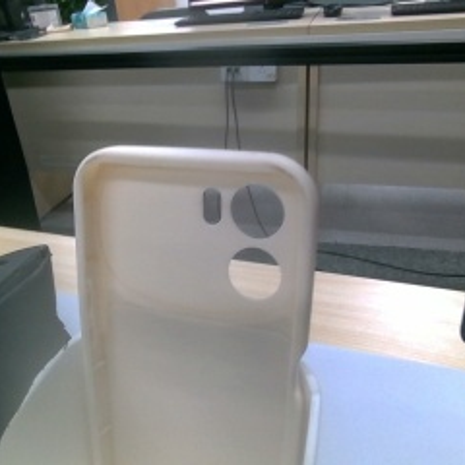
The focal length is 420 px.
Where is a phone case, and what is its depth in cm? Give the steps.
Pixel: (202, 396)
Edges: (82, 306), (309, 306)
Size in pixels = 309 - 82 = 227 px
Real size ≈ 8.2 cm
Depth = focal length · real size / size in pixels = 420 · 8.2 / 227 = 15.2 cm
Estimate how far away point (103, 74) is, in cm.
144.1
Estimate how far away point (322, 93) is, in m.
1.268
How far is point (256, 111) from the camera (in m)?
1.346
